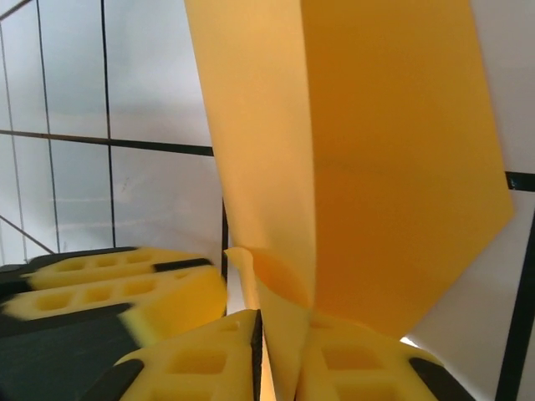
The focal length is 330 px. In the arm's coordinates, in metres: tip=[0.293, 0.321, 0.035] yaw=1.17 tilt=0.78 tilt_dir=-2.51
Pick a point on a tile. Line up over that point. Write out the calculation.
Tile: at (156, 104)
Going straight down, the gripper lands at: (307, 307)
Gap right in the picture ≈ -0.087 m
Gap up in the picture ≈ 0.076 m
Picture right, in the arm's axes = (cos(yaw), sin(yaw)) = (cos(1.17), sin(1.17)) = (0.390, 0.921)
Picture up, in the arm's axes = (-sin(yaw), cos(yaw)) = (-0.921, 0.390)
Move = gap right × picture right + gap up × picture up = -0.087 × (0.390, 0.921) + 0.076 × (-0.921, 0.390) = (-0.104, -0.050) m
Goal = tip + move = (0.293, 0.321) + (-0.104, -0.050) = (0.189, 0.271) m
Distance to move = √((-0.104)² + (-0.050)²) = 0.115 m
Lined up to begin with (within 0.02 m)? 0.115 ≥ 0.02, so no
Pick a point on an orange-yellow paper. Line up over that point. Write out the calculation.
Orange-yellow paper: at (349, 110)
Going straight down, the gripper lands at: (307, 307)
Gap right in the picture ≈ 0.016 m
Gap up in the picture ≈ 0.059 m
Picture right, in the arm's axes = (cos(yaw), sin(yaw)) = (cos(1.17), sin(1.17)) = (0.390, 0.921)
Picture up, in the arm's axes = (-sin(yaw), cos(yaw)) = (-0.921, 0.390)
Move = gap right × picture right + gap up × picture up = 0.016 × (0.390, 0.921) + 0.059 × (-0.921, 0.390) = (-0.048, 0.038) m
Goal = tip + move = (0.293, 0.321) + (-0.048, 0.038) = (0.245, 0.359) m
Distance to move = √((-0.048)² + 0.038²) = 0.061 m
Lined up to begin with (within 0.02 m)? 0.061 ≥ 0.02, so no
